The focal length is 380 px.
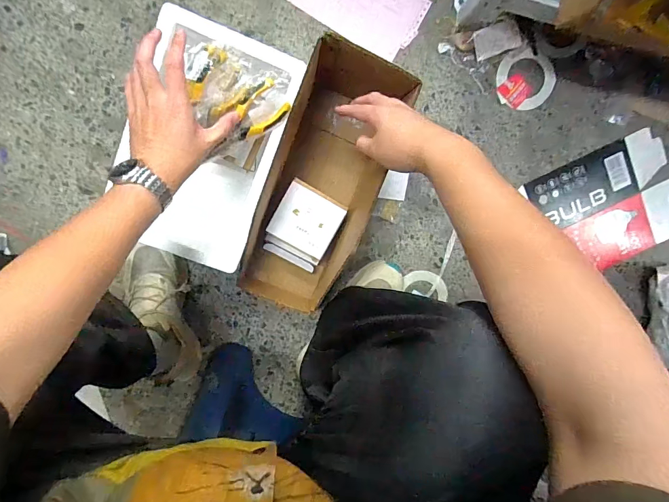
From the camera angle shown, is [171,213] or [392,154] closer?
[392,154]

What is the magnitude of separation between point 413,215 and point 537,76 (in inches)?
14.10

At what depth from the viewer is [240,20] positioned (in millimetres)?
685

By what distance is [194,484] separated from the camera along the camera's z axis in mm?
292

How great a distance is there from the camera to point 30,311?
0.301 m

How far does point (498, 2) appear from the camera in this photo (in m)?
0.612

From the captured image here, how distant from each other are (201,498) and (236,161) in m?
0.465

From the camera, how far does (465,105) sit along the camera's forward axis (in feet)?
2.423

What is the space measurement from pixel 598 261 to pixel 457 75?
19.31 inches

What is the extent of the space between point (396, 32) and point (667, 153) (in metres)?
0.616

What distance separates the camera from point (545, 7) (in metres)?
0.615

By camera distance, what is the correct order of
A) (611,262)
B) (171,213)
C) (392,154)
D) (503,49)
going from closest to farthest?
1. (392,154)
2. (171,213)
3. (503,49)
4. (611,262)

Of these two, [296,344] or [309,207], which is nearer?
[309,207]

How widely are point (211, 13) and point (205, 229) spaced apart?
39.4cm

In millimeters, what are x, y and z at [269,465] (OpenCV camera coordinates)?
(-57, 188, 332)

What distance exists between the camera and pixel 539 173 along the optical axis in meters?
0.775

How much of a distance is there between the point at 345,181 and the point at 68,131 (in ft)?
1.659

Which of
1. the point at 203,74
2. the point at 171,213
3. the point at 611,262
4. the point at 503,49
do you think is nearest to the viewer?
the point at 203,74

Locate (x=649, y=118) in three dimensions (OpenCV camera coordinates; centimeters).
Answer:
(63.4, -26.7, 76.2)

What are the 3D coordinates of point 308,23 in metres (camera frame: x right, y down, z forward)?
(-0.048, -0.418, 0.695)

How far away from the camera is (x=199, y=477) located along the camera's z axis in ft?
0.978

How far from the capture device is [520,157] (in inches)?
30.30
